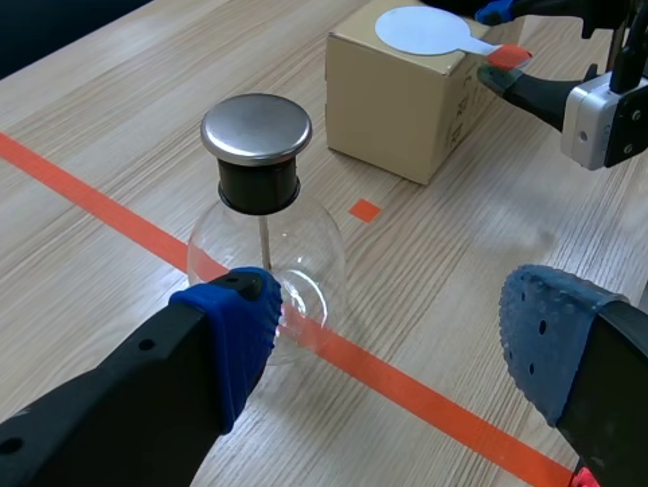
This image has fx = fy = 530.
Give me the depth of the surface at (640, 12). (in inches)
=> 10 in
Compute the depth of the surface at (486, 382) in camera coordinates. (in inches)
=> 13 in
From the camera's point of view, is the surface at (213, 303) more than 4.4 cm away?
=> yes
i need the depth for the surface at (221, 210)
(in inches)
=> 11 in
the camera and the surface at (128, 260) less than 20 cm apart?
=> no
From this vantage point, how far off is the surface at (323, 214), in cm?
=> 30 cm
